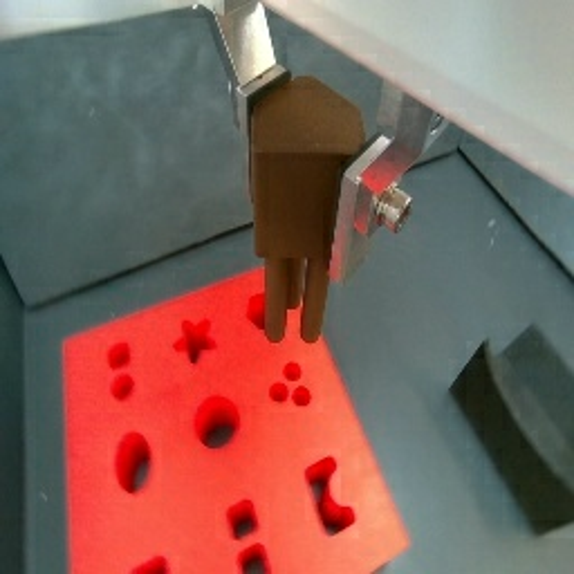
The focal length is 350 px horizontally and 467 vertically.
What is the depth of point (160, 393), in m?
0.304
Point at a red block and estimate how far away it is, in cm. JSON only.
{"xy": [198, 442], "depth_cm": 28.6}
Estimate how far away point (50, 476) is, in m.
0.313
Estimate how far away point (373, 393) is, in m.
0.369
